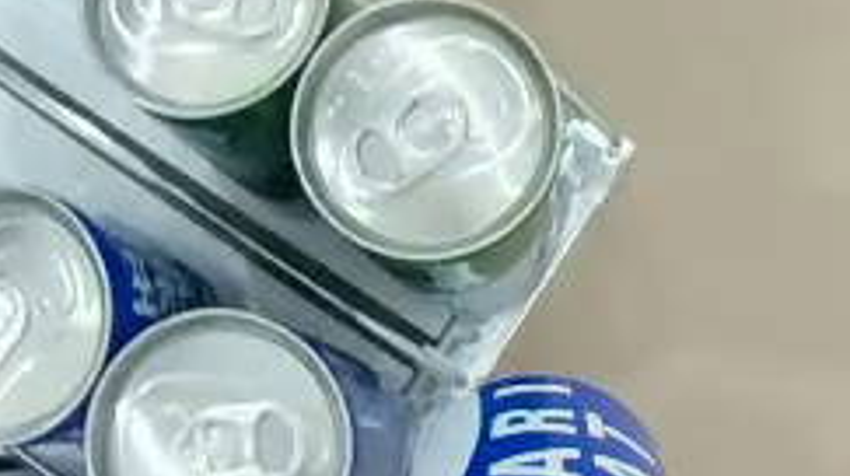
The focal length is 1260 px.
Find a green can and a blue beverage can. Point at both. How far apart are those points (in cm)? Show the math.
Green can: pixel (425, 124), depth ≈ 23.8 cm
Blue beverage can: pixel (12, 295), depth ≈ 23.2 cm
Difference in the image plane ≈ 8.8 cm
Depth difference = 23.8 - 23.2 = 0.6 cm
Distance = √(difference in the image plane² + depth difference²) = √(8.8² + 0.6²) = 8.8 cm
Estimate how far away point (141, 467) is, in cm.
22.9
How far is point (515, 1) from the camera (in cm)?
38.4
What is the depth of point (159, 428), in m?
0.23
